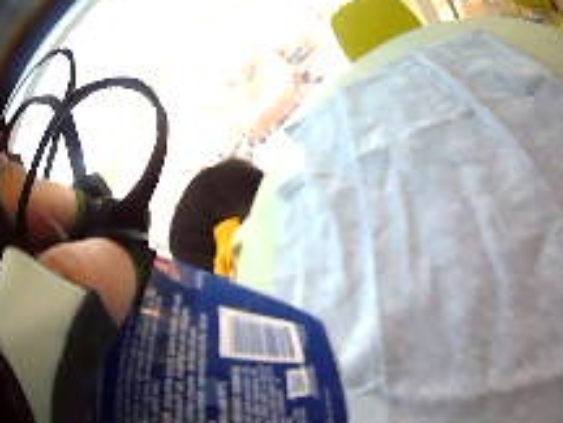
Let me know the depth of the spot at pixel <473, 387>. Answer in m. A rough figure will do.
The z-distance from the camera to the spot at pixel <473, 387> is 0.07 m.
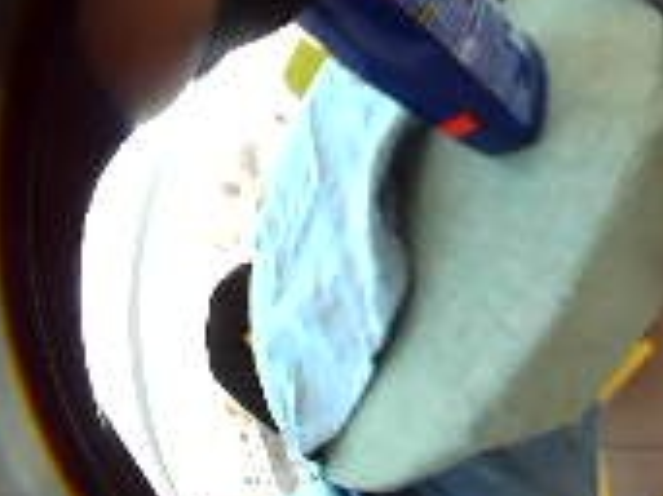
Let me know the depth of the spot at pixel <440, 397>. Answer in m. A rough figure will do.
The z-distance from the camera to the spot at pixel <440, 397> is 0.15 m.
